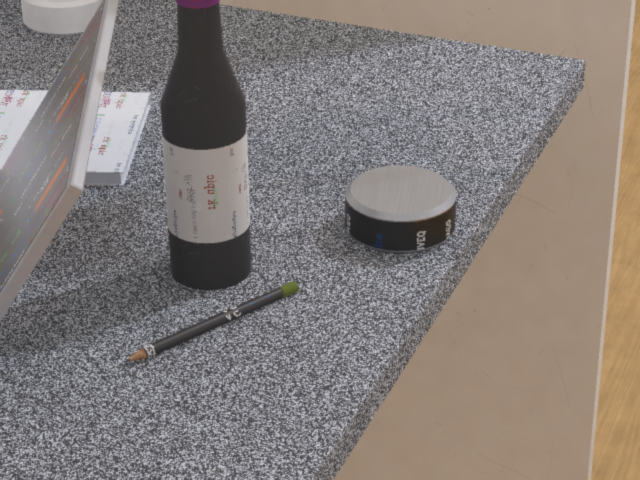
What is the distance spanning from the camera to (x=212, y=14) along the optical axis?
1127mm

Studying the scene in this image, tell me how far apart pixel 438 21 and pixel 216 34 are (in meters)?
0.659

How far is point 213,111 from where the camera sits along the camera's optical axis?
1.146 meters

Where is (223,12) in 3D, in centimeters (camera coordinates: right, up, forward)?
(-9.6, 22.7, 166.4)

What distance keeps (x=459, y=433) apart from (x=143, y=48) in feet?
2.235

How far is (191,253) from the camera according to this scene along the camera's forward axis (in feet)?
3.943

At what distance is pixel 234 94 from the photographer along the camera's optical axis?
45.47 inches

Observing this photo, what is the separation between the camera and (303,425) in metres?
1.074

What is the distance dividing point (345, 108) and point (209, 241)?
31.9cm

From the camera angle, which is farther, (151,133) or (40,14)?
(40,14)

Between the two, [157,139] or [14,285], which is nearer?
[14,285]

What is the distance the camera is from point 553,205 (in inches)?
71.30

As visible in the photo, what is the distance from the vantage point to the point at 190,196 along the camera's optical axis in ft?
3.863

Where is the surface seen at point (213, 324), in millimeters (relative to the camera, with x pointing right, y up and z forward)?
(-74, -59, 1166)

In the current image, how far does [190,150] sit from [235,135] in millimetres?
33

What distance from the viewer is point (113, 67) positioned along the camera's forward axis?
1.553 metres

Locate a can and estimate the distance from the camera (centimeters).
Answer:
(400, 209), 124.5 centimeters

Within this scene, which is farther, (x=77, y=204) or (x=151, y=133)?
(x=151, y=133)
